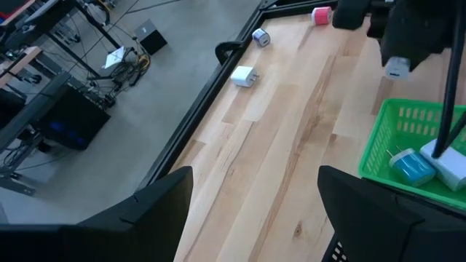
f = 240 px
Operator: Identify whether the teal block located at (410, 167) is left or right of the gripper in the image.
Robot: right
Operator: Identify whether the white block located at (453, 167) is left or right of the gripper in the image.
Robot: right
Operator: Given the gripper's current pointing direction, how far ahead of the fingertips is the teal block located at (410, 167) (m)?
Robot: ~0.138 m
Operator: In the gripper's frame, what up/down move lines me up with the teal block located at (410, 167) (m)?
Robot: 0.070 m down
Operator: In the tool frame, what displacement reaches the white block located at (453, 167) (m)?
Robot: 0.215 m right, 0.060 m down, 0.119 m forward
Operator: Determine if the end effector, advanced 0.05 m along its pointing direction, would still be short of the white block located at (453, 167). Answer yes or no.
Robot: yes
